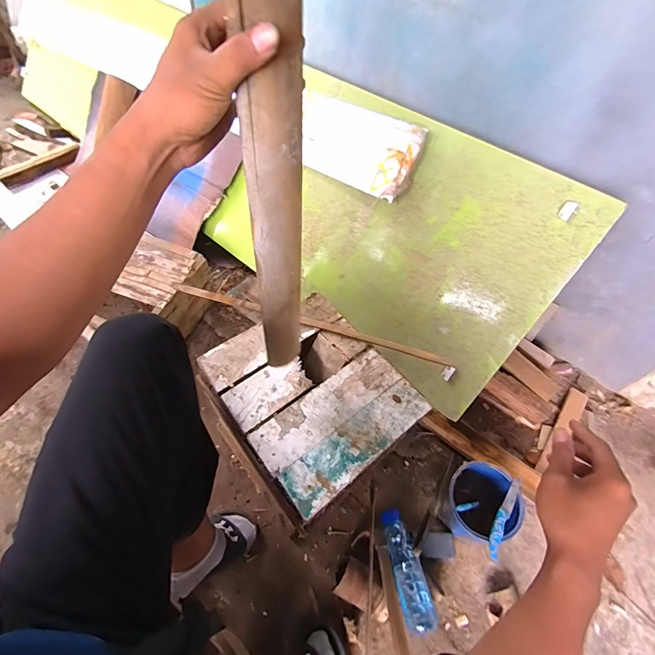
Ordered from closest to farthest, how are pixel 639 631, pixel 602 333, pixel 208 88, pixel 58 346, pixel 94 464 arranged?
pixel 208 88 < pixel 58 346 < pixel 94 464 < pixel 639 631 < pixel 602 333

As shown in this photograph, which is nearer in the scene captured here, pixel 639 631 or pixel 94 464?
pixel 94 464

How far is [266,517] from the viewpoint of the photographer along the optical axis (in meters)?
0.84

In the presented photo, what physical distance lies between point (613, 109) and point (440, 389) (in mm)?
680

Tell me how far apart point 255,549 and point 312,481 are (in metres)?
0.37

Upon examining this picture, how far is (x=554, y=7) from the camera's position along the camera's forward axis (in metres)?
0.71

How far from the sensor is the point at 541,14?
728mm

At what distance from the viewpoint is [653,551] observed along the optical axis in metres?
0.92

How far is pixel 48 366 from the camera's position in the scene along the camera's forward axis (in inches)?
12.43

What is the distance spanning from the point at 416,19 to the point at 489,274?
0.66 metres

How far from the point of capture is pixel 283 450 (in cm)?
59.1

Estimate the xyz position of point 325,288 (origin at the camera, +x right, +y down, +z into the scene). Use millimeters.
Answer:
(-6, -113, 1064)

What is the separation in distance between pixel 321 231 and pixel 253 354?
21.45 inches

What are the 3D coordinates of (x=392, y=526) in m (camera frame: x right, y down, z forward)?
(0.143, 0.434, 0.792)

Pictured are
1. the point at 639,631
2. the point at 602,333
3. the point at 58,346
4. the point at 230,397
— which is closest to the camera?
the point at 58,346

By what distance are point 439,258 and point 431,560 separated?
2.358ft

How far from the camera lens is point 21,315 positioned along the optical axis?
0.28 meters

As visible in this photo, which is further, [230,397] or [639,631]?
[639,631]

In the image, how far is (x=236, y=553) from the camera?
800mm

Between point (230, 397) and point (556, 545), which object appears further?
point (230, 397)

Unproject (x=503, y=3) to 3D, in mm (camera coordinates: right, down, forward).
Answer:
(368, -678, 758)

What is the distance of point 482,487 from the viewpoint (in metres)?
0.87

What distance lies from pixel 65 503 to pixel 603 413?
1301 mm
